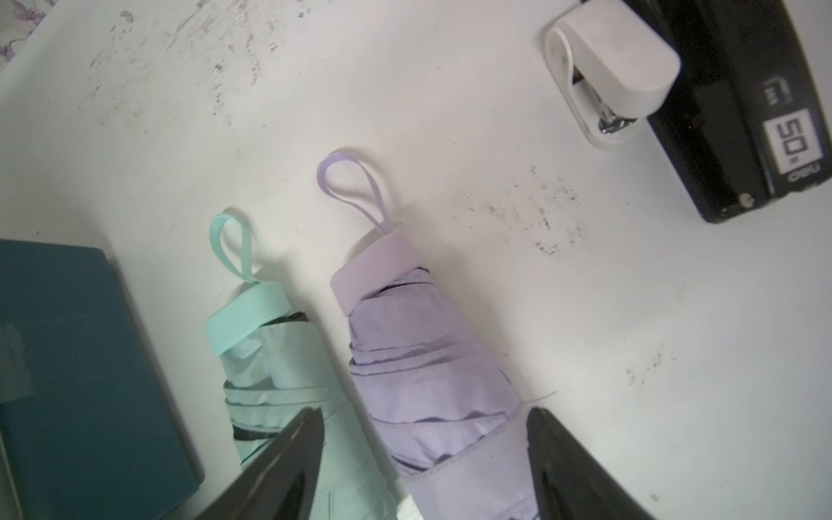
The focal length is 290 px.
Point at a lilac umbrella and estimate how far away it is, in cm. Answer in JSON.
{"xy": [446, 408], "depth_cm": 13.4}
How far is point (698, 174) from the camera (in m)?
0.14
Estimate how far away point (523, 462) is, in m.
0.13
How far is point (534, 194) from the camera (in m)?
0.16
